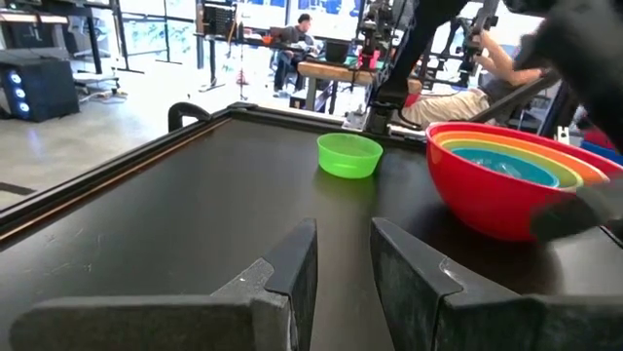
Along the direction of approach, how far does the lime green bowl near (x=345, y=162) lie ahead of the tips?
Approx. 406 mm

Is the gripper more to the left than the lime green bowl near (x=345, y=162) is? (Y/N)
Y

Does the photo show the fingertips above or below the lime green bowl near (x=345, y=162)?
Below

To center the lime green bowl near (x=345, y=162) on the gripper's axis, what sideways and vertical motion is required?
Right: 39 mm and down: 102 mm

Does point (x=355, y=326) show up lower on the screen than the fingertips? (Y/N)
Y

